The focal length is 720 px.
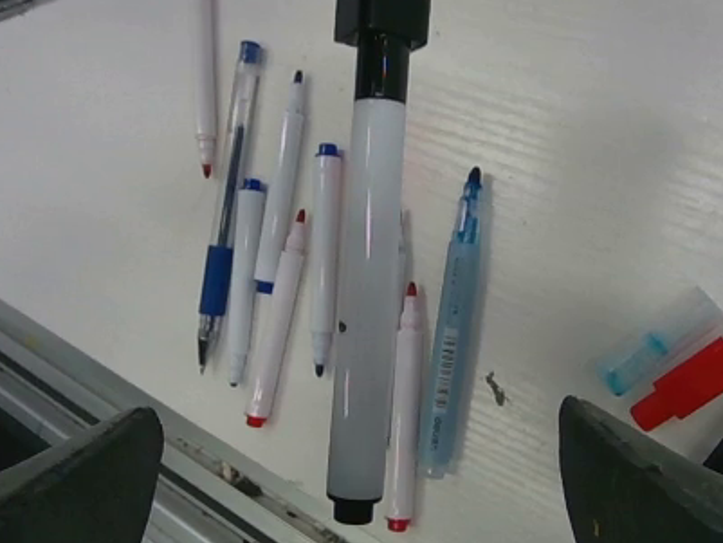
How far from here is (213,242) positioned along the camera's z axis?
29.9 cm

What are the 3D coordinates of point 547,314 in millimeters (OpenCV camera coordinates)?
(60, 14, 229)

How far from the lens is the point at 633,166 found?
0.715ft

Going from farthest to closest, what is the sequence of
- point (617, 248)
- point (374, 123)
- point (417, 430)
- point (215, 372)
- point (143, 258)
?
point (143, 258) → point (215, 372) → point (417, 430) → point (617, 248) → point (374, 123)

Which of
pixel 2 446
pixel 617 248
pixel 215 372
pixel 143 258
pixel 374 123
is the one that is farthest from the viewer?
pixel 2 446

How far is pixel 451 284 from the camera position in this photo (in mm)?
240

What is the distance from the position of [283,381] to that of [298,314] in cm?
2.8

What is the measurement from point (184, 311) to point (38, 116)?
149 mm

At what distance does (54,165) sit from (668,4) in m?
0.293

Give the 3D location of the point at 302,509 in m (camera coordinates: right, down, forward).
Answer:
(-0.025, 0.101, 0.295)

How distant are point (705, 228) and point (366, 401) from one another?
135mm

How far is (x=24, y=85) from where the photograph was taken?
389mm

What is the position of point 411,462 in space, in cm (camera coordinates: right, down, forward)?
(1.8, 6.8, 24.9)

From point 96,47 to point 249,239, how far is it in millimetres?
145

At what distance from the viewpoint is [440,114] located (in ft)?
0.835

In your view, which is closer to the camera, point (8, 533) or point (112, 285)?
point (8, 533)

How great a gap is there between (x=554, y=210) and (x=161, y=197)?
0.182 metres

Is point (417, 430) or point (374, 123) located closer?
point (374, 123)

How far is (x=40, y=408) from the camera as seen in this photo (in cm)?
37.8

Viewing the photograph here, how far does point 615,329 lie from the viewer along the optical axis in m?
0.217

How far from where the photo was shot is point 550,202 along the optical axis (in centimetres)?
23.1

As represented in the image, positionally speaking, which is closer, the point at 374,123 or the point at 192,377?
the point at 374,123

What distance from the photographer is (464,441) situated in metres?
0.241
